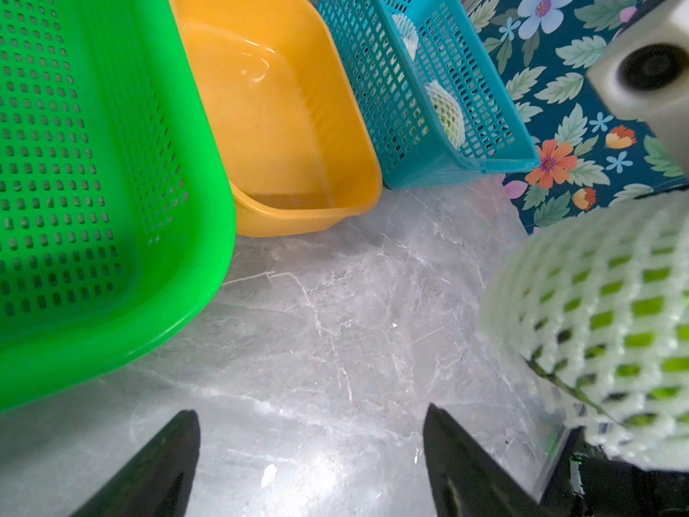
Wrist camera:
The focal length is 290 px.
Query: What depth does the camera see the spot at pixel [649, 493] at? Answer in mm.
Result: 347 mm
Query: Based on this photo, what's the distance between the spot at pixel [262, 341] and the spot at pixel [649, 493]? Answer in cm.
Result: 45.1 cm
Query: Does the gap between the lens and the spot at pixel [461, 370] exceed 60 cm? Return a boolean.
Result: False
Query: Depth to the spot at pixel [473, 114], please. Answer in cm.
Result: 49.7 cm
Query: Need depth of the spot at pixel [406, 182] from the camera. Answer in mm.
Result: 366 mm
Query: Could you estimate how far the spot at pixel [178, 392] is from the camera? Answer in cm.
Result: 17.8 cm
